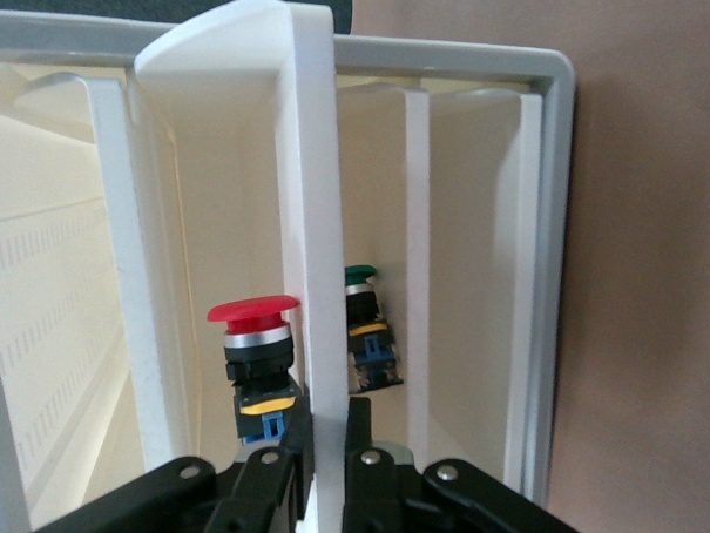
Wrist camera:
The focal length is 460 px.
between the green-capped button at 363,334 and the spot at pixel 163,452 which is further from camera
the green-capped button at 363,334
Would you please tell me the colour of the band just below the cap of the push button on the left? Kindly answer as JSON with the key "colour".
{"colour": "silver"}
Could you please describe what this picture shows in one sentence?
A black robotic gripper reaches into a pale bin with white dividers, where two push-button switches, one with a red cap and one with a green cap, stand in separate compartments.
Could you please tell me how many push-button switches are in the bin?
There are two push-button switches in the bin.
